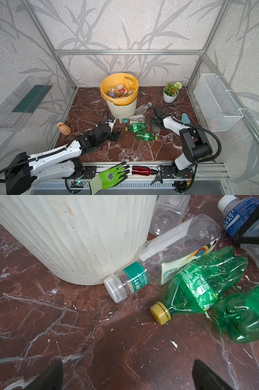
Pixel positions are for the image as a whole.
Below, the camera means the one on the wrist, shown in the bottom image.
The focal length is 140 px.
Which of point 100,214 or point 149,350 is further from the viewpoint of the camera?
point 149,350

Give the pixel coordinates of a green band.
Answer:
[136, 276]

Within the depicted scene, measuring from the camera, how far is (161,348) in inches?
8.18

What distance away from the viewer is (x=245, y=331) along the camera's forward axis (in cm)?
17.1

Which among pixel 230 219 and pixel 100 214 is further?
pixel 230 219

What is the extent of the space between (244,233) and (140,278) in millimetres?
198

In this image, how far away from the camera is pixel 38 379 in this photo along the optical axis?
0.075 metres

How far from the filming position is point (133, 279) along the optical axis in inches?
7.82

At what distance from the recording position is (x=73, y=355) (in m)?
0.204

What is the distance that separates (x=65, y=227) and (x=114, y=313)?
0.456 feet

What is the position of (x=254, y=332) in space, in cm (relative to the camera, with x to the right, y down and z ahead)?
(15.1, 4.5, 16.9)

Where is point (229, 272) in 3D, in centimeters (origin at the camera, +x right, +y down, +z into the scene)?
(15.1, -2.9, 21.0)

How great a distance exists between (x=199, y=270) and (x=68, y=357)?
0.754 feet

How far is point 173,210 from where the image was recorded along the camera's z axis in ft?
0.772

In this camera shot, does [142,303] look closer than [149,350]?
No

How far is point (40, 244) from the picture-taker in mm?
151

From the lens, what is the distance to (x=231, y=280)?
0.692 ft

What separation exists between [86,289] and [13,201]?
6.06 inches
